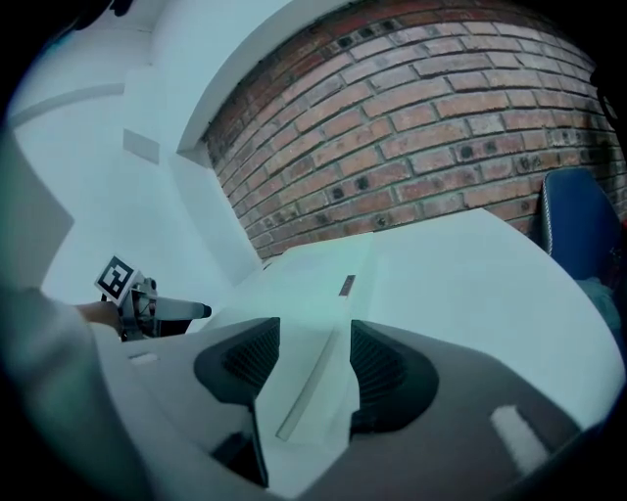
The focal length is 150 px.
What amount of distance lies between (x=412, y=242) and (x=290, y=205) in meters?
0.393

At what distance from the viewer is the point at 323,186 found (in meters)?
0.424

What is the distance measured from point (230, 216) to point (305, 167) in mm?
447

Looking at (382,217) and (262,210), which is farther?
(262,210)

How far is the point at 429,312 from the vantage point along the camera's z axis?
6.43 inches

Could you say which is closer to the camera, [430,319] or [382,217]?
[430,319]

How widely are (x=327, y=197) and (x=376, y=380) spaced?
1.434ft

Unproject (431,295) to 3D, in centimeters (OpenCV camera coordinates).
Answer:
(17.2, 7.0, 18.3)

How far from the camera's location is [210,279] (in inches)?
21.62

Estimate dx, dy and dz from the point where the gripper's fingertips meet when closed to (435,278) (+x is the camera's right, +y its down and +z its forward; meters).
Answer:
(0.201, -0.004, 0.094)

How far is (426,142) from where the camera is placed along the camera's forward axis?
0.258 metres

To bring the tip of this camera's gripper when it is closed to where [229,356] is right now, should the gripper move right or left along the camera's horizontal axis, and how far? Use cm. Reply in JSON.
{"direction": "left", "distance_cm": 2.9}

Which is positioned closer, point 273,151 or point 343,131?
point 343,131

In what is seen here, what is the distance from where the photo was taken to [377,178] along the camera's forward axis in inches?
13.83

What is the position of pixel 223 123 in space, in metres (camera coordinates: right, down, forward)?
(-0.379, -0.514, 0.443)

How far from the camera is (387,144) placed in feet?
0.987

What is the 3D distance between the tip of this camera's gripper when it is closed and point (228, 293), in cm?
63.8

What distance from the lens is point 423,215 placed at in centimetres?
34.0

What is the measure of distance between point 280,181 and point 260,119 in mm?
234

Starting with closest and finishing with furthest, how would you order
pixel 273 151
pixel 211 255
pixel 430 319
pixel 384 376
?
pixel 384 376
pixel 430 319
pixel 273 151
pixel 211 255

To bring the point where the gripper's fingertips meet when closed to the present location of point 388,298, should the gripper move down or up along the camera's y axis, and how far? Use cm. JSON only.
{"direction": "down", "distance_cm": 3.0}

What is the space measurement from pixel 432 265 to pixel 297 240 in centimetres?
44.3

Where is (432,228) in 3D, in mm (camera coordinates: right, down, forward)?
(282, -48, 304)

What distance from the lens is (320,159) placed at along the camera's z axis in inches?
15.29

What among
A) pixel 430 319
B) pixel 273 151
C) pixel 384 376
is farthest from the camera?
pixel 273 151

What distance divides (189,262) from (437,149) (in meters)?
0.893

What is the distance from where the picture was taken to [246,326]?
77 mm
